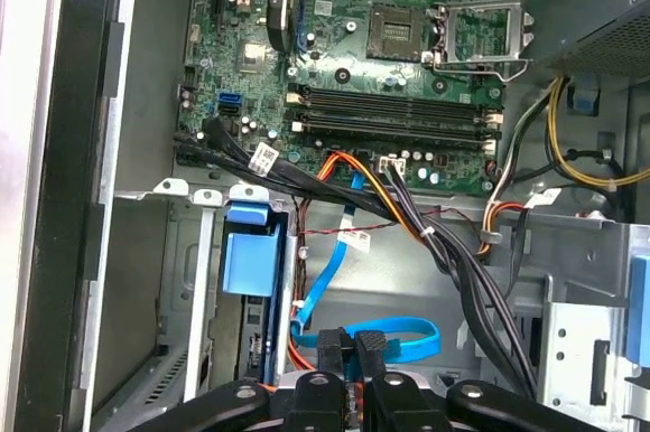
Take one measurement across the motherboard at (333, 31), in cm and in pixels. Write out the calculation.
Real size ≈ 24.4 cm
Edge pixels: (192, 14), (518, 54)
Apparent size = √((518 − 192)² + (54 − 14)²) = 328 px
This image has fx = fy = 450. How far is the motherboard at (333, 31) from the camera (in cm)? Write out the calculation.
Distance = focal length × real size / apparent size = 450 × 24.4 / 328 = 33.5 cm
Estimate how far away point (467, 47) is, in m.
0.342
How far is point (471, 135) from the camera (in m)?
0.328
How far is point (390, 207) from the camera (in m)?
0.284
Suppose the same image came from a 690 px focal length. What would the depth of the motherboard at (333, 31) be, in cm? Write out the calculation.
Distance = focal length × real size / apparent size = 690 × 24.4 / 328 = 51.3 cm
